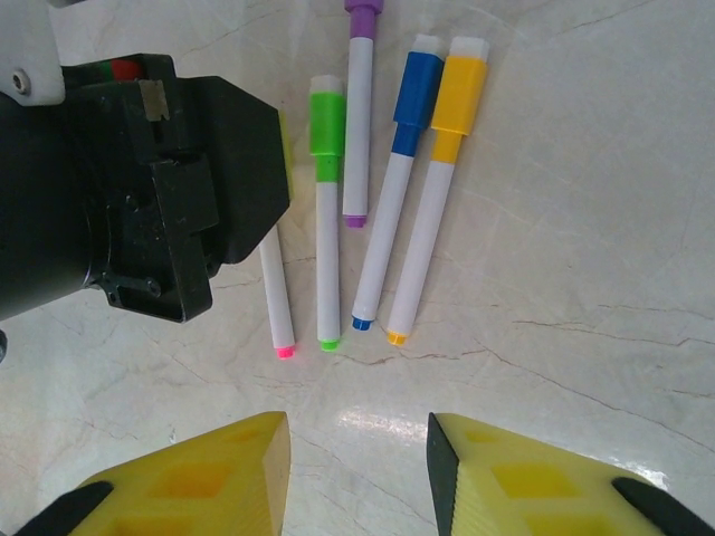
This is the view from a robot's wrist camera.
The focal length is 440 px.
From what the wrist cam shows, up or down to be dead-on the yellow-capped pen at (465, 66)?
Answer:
up
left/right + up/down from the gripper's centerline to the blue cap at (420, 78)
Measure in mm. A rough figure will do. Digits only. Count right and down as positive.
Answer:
[+22, -65]
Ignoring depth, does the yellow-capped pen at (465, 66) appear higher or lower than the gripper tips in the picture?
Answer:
higher
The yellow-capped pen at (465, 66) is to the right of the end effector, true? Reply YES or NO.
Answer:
YES
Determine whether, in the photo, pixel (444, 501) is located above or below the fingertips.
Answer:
below
